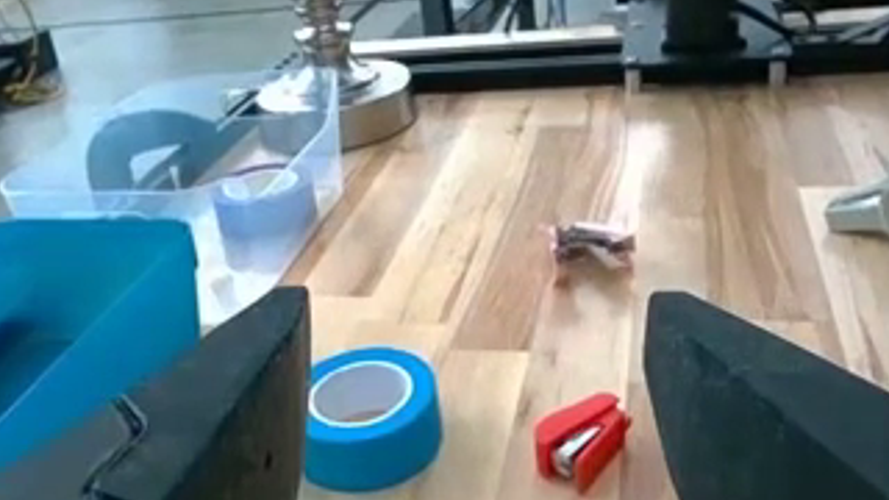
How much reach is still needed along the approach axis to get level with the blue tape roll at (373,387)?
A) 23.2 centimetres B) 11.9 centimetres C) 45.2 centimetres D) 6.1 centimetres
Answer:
A
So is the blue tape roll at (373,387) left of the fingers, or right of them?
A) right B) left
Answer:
B
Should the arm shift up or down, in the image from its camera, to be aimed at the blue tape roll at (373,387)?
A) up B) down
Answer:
B
